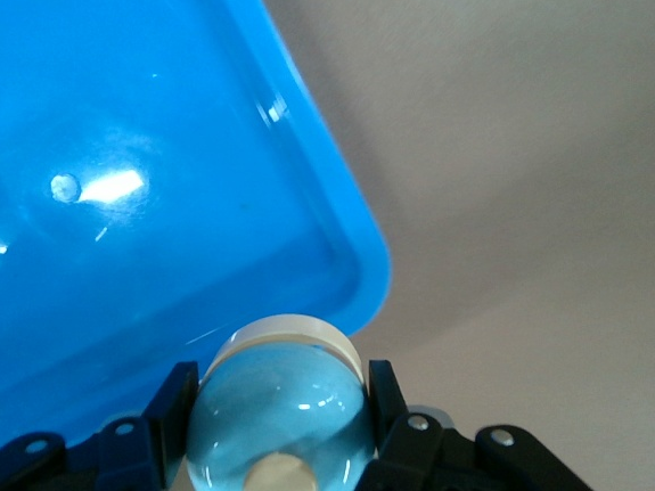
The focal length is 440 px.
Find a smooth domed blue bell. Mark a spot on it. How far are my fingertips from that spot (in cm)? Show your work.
Where the fingertips would meet: at (282, 379), depth ≈ 16.4 cm
Smooth domed blue bell: at (279, 417), depth ≈ 11.5 cm
Forward = object depth - fingertip depth = 11.5 - 16.4 = -4.9 cm
Right of the fingertips ≈ 0.3 cm
Down from the fingertips ≈ -0.8 cm
Distance = sqrt(forward^2 + right^2 + down^2) = sqrt((-4.9)^2 + 0.3^2 + (-0.8)^2) = 5.0 cm
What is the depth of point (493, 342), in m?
0.250
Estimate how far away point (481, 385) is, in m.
0.255
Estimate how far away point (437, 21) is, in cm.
22.0
